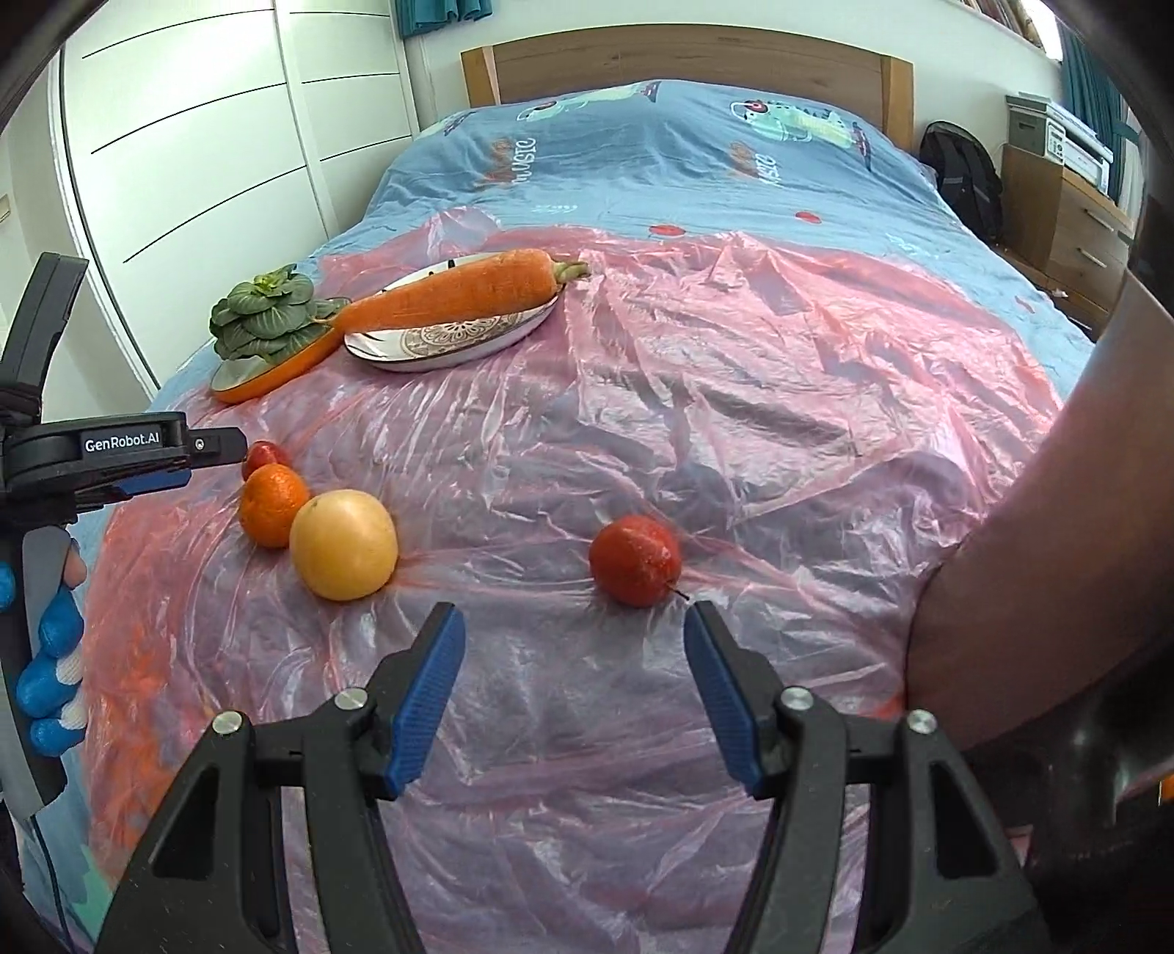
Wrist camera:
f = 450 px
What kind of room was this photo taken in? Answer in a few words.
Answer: A bedroom
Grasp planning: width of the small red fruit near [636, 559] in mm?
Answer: My estimate is 33 mm.
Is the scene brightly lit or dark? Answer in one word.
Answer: Bright
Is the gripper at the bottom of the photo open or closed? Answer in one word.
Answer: Open
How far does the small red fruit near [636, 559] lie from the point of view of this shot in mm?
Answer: I'd say 150 mm.
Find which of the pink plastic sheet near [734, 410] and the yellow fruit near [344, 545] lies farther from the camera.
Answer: The farther one is the pink plastic sheet.
